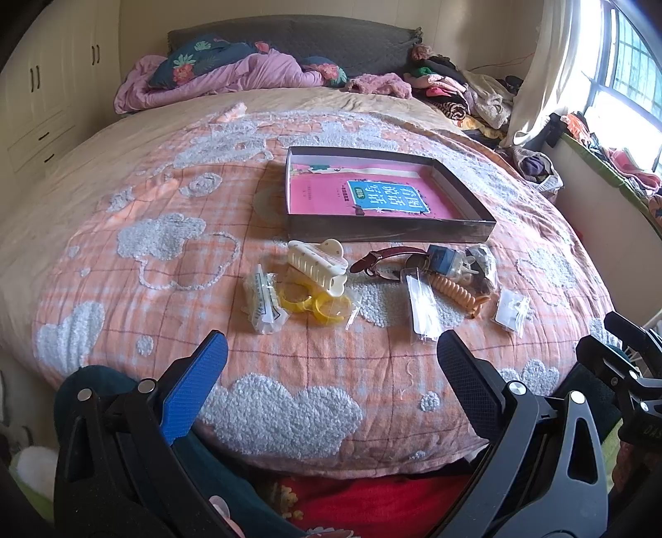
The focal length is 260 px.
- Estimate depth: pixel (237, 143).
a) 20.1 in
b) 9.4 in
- a
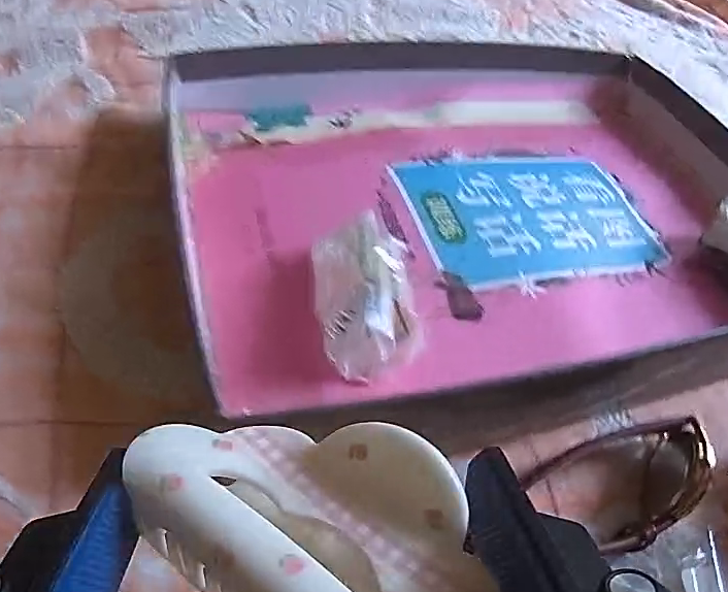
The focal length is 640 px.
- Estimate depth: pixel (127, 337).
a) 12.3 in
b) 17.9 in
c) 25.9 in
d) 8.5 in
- d
